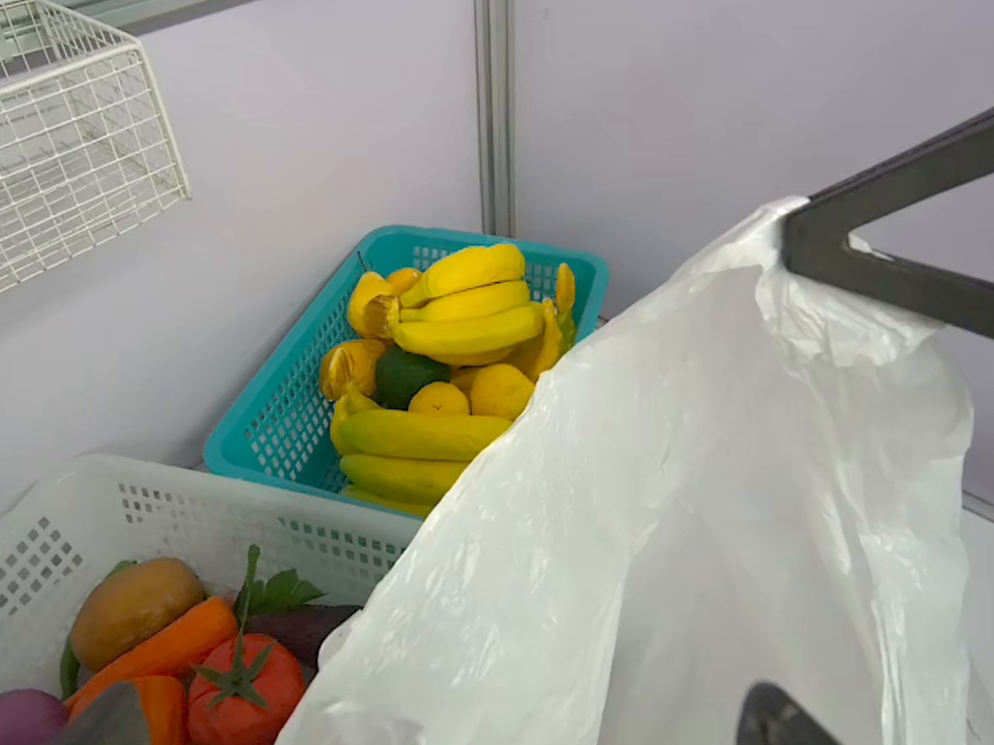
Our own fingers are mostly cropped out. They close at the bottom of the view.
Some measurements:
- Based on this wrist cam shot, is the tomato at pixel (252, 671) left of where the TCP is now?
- Yep
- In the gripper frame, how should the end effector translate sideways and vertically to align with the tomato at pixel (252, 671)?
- You'd move 0.119m left and 0.284m down.
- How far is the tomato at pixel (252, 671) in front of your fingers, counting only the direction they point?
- 0.239m ahead.
